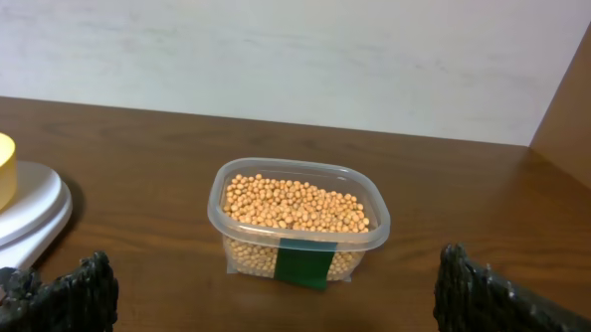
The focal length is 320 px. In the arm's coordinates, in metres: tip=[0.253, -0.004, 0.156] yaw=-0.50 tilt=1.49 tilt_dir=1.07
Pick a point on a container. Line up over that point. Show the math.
Container: at (258, 243)
Spot straight below the gripper: below the picture
Offset right in the picture ≈ -0.002 m
Offset up in the picture ≈ 0.130 m
Picture right, in the arm's axes = (cos(yaw), sin(yaw)) = (cos(-0.50), sin(-0.50)) = (0.878, -0.479)
Picture up, in the arm's axes = (-sin(yaw), cos(yaw)) = (0.479, 0.878)
Move = offset right × picture right + offset up × picture up = -0.002 × (0.878, -0.479) + 0.130 × (0.479, 0.878) = (0.061, 0.115) m
Target = tip + move = (0.253, -0.004) + (0.061, 0.115) = (0.314, 0.111) m
Length of the move = √(0.061² + 0.115²) = 0.130 m
Lined up before moving (within 0.02 m)? 0.130 ≥ 0.02, so no
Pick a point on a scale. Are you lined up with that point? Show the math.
Scale: at (6, 242)
Spot straight below the gripper: below the picture
Offset right in the picture ≈ -0.212 m
Offset up in the picture ≈ 0.136 m
Picture right, in the arm's axes = (cos(yaw), sin(yaw)) = (cos(-0.50), sin(-0.50)) = (0.878, -0.479)
Picture up, in the arm's axes = (-sin(yaw), cos(yaw)) = (0.479, 0.878)
Move = offset right × picture right + offset up × picture up = -0.212 × (0.878, -0.479) + 0.136 × (0.479, 0.878) = (-0.121, 0.221) m
Target = tip + move = (0.253, -0.004) + (-0.121, 0.221) = (0.132, 0.217) m
Length of the move = √((-0.121)² + 0.221²) = 0.252 m
Lined up (within 0.02 m)? 0.252 ≥ 0.02, so no
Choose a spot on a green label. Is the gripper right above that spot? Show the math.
Green label: at (302, 265)
Spot straight below the gripper: below the picture
Offset right in the picture ≈ 0.038 m
Offset up in the picture ≈ 0.137 m
Picture right, in the arm's axes = (cos(yaw), sin(yaw)) = (cos(-0.50), sin(-0.50)) = (0.878, -0.479)
Picture up, in the arm's axes = (-sin(yaw), cos(yaw)) = (0.479, 0.878)
Move = offset right × picture right + offset up × picture up = 0.038 × (0.878, -0.479) + 0.137 × (0.479, 0.878) = (0.099, 0.102) m
Target = tip + move = (0.253, -0.004) + (0.099, 0.102) = (0.352, 0.098) m
Length of the move = √(0.099² + 0.102²) = 0.142 m
Lined up (within 0.02 m)? 0.142 ≥ 0.02, so no
